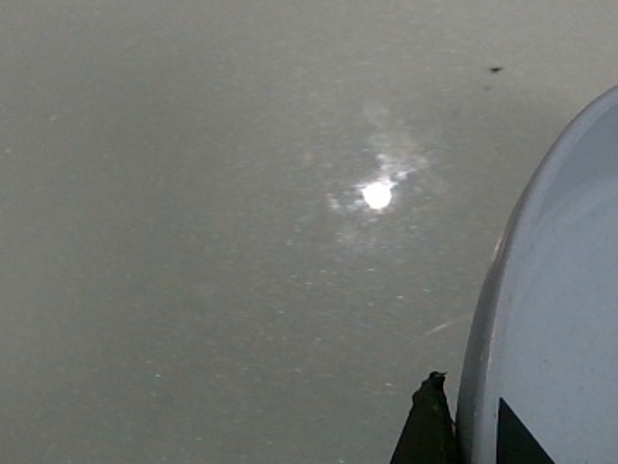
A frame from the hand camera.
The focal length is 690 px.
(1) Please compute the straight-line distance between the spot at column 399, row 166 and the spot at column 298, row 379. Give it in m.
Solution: 0.083 m or so.
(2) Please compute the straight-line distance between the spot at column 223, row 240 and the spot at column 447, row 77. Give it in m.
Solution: 0.107 m or so.
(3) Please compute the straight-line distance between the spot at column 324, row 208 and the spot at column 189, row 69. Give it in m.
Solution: 0.073 m or so.
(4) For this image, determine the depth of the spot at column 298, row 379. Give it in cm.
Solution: I'd say 20.8 cm.
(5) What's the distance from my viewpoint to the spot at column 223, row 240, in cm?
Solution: I'd say 22.5 cm.
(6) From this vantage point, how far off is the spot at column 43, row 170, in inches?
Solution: Somewhere near 9.1 in.
